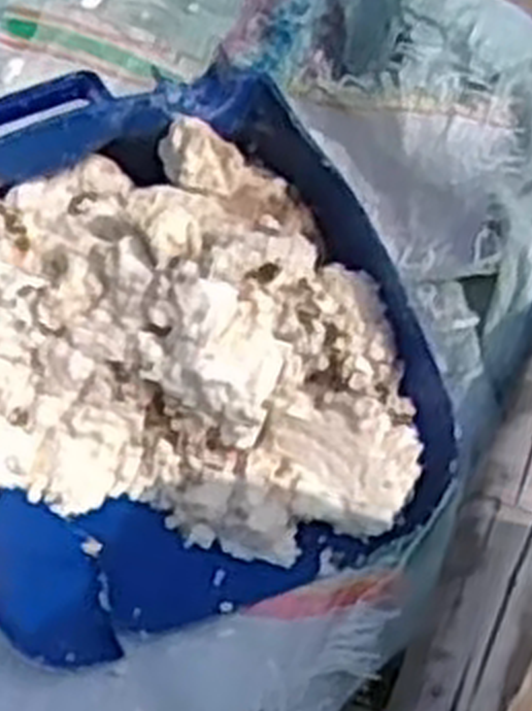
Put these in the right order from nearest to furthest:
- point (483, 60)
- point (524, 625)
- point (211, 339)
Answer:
point (524, 625)
point (211, 339)
point (483, 60)

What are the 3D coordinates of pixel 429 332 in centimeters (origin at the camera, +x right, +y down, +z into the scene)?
(9.8, -1.3, 77.7)

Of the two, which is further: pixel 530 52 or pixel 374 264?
pixel 530 52

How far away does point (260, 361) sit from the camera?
737 millimetres

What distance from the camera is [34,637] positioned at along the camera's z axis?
719 mm

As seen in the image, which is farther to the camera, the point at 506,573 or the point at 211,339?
the point at 211,339

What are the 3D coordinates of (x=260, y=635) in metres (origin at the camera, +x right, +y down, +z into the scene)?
(-0.003, 0.156, 0.721)

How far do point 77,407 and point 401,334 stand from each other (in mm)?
200

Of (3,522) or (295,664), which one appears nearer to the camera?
(295,664)

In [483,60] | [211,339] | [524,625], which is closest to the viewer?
[524,625]

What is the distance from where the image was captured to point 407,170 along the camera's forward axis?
2.843 ft

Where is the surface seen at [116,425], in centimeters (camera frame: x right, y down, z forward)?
(-9.0, 4.2, 78.9)

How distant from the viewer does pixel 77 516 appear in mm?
788

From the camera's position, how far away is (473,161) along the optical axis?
840mm

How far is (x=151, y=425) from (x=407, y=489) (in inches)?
6.26

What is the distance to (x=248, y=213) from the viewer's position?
2.626 feet

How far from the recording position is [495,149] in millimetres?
834

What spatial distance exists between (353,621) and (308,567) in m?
0.068

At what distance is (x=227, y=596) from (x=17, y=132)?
0.307 m

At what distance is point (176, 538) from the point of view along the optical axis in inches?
30.29

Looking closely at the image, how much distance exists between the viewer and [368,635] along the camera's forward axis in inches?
26.65

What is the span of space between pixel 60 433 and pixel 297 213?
0.198 metres

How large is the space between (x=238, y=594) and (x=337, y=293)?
18.7 cm
